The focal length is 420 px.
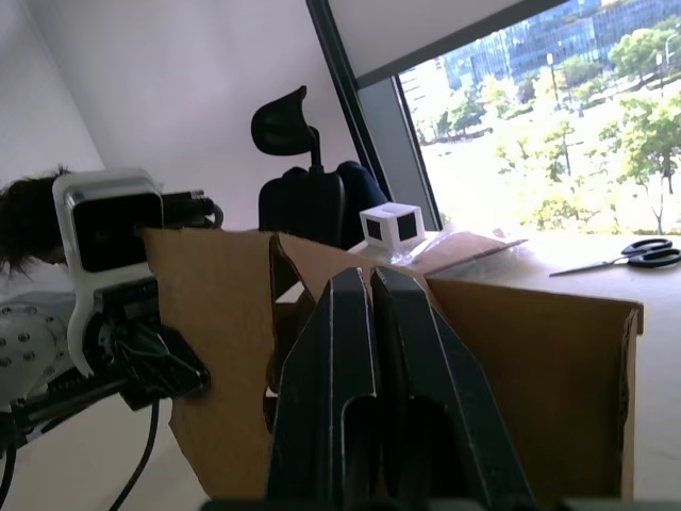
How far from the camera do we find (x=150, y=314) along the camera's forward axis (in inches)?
8.35

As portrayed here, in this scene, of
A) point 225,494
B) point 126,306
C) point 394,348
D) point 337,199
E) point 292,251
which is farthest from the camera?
point 337,199

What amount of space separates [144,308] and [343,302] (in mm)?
170

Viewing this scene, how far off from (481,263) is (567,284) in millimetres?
113

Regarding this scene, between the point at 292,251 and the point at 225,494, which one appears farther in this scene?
the point at 225,494

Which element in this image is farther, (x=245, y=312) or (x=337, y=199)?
(x=337, y=199)

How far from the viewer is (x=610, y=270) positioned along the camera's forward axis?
0.442 m

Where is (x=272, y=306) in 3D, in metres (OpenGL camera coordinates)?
(-0.016, -0.011, -0.097)

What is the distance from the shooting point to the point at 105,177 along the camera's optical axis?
0.655ft

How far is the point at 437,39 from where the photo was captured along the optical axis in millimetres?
832

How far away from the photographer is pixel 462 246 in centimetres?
54.8

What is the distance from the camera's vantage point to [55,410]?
0.176 metres

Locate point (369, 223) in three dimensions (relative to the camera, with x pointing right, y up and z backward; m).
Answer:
(0.049, 0.062, -0.753)

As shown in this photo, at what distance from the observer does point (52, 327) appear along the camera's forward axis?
24.7 cm

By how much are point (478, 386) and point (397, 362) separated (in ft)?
0.042

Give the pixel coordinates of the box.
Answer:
[532, 394]

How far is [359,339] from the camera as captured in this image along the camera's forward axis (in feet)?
0.225

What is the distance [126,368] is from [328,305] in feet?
0.511
